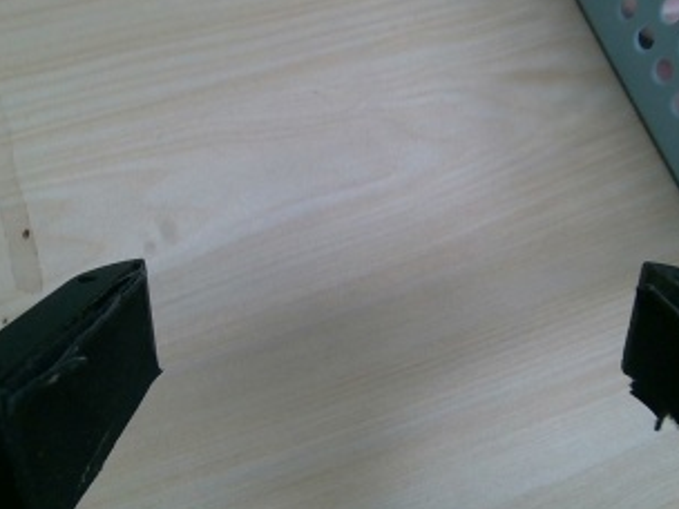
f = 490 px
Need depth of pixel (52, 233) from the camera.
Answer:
180 mm
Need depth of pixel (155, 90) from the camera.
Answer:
197 mm
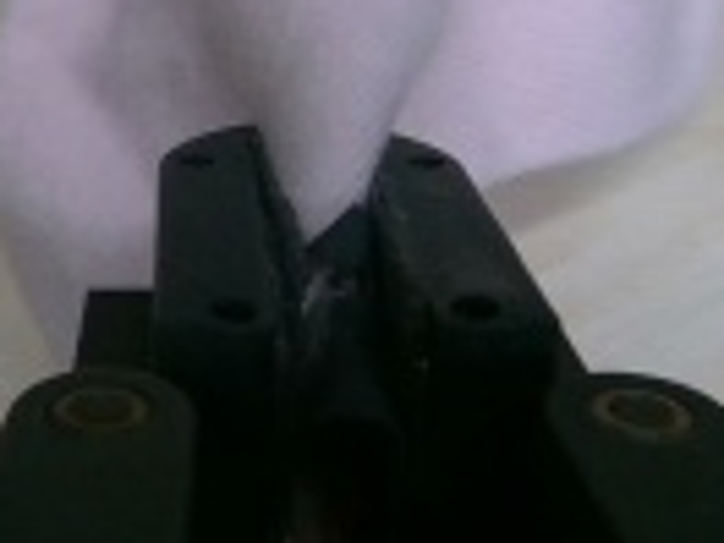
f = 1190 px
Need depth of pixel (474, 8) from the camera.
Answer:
142 mm
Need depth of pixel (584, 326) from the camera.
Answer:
176 mm
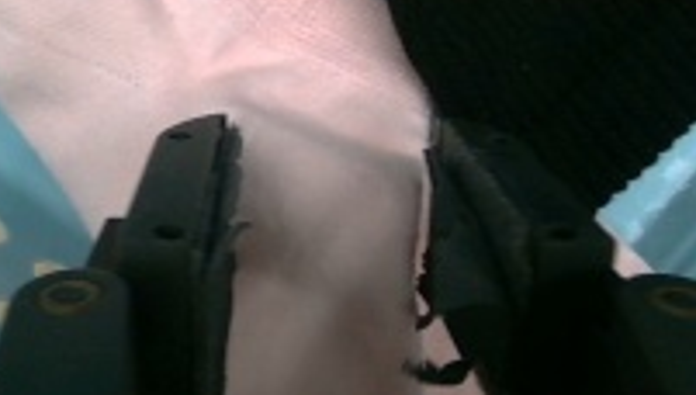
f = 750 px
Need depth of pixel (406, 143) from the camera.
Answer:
107 mm
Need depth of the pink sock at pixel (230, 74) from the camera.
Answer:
107 mm
